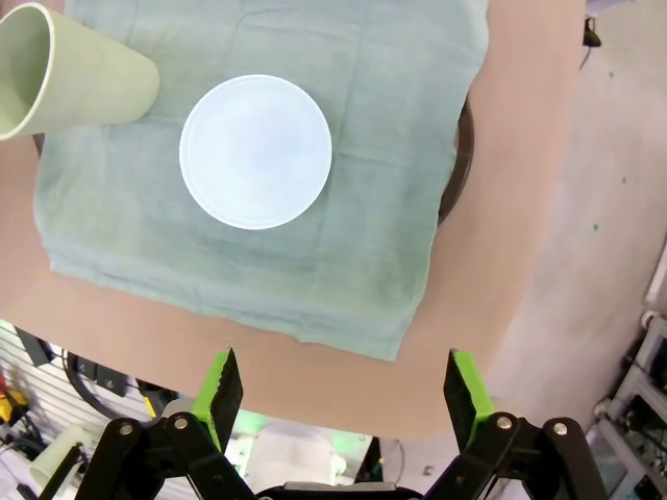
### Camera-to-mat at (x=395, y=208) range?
12.5 in

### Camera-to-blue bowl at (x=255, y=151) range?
10.5 in

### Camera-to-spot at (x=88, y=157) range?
12.2 in

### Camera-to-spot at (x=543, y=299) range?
52.4 in

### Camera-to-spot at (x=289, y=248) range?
13.0 in

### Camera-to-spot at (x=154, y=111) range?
11.8 in

